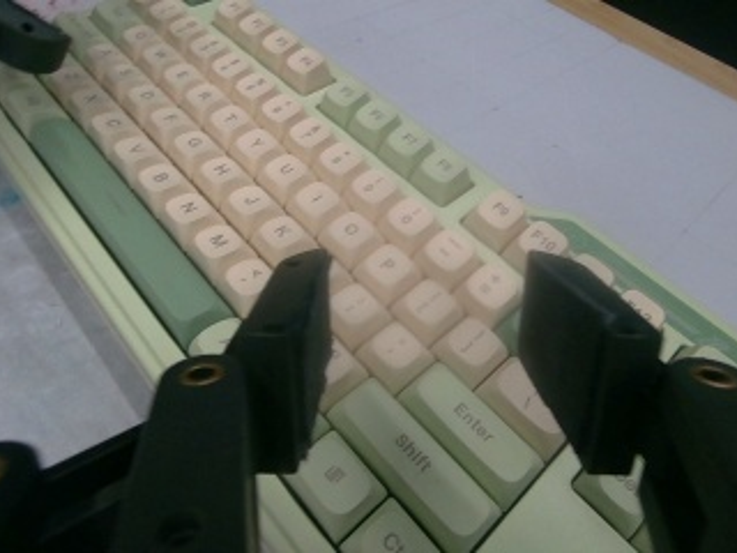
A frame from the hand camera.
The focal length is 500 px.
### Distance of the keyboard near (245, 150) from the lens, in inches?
7.7 in

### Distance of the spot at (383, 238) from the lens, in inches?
6.9 in

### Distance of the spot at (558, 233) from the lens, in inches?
6.7 in

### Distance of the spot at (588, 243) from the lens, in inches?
7.1 in

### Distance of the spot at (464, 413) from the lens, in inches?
5.4 in

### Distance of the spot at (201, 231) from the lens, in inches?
6.8 in

